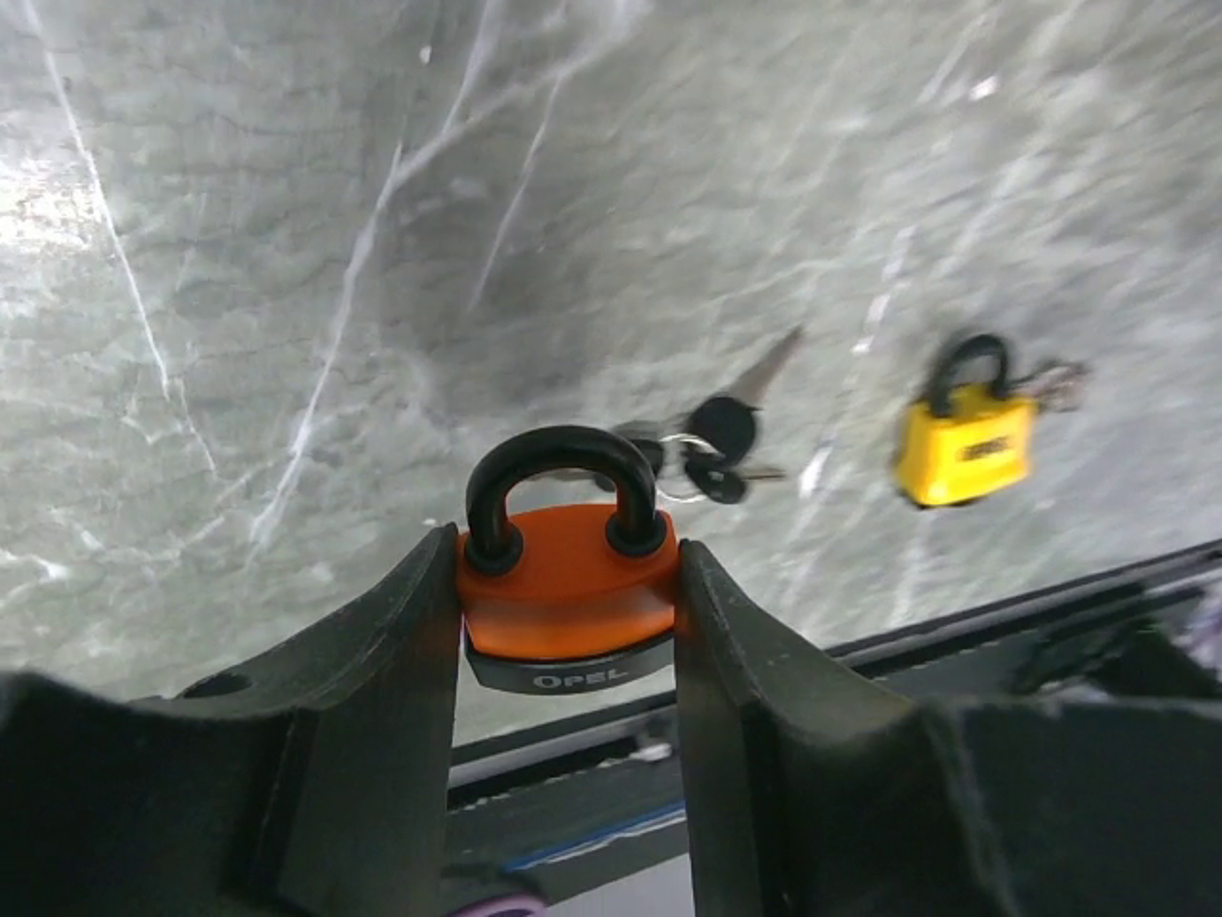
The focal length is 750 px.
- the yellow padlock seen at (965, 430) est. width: 47 millimetres
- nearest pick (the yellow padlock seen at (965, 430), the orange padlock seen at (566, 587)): the orange padlock
